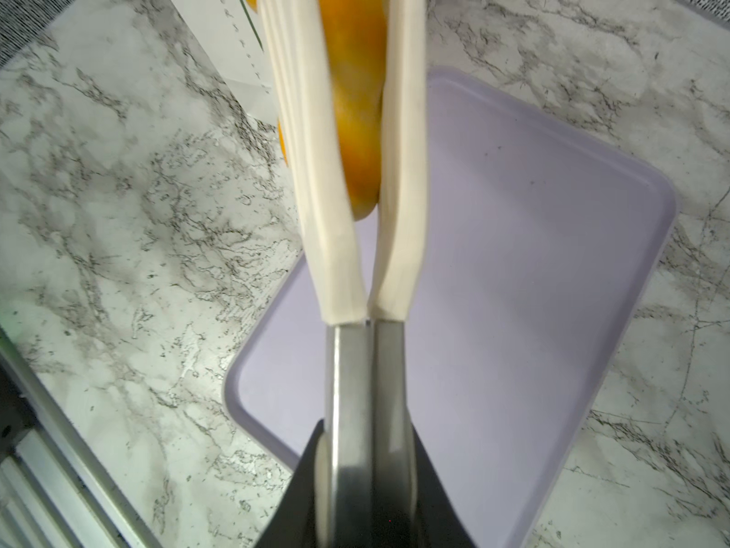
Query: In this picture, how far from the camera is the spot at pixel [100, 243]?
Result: 12.8 in
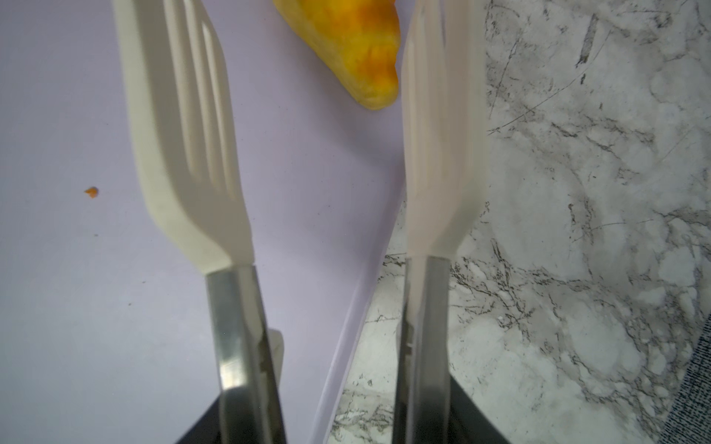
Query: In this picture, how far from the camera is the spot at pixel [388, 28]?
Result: 5.5 in
